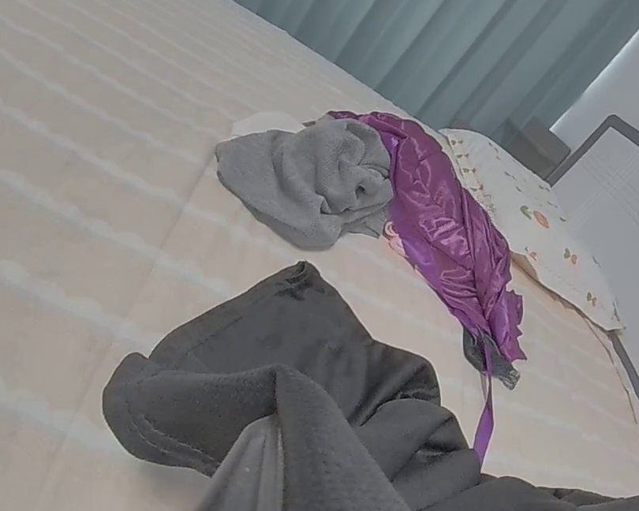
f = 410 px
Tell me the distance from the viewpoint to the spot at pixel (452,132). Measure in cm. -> 131 centimetres.
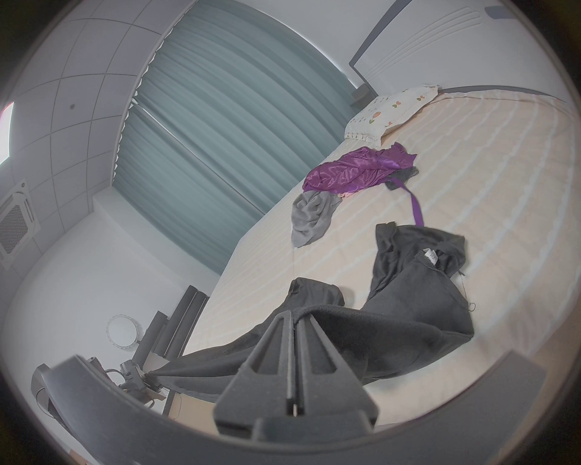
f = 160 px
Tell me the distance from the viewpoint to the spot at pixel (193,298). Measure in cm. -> 218 centimetres.
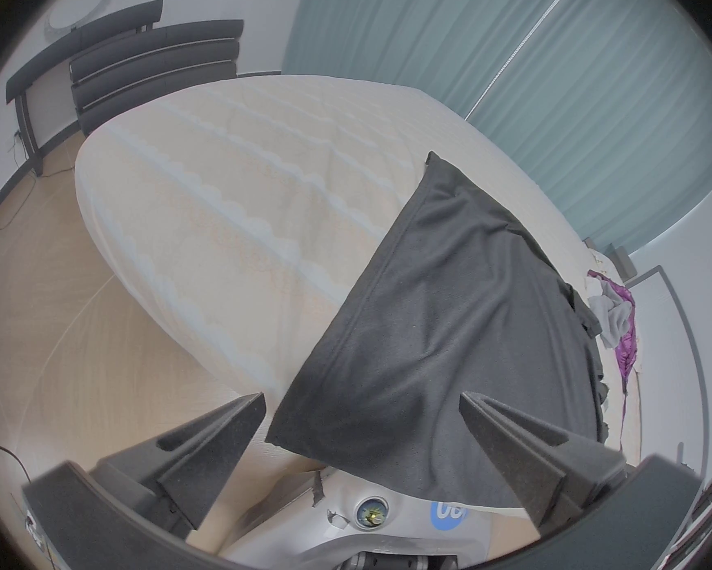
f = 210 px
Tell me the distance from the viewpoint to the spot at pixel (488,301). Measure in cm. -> 19 centimetres.
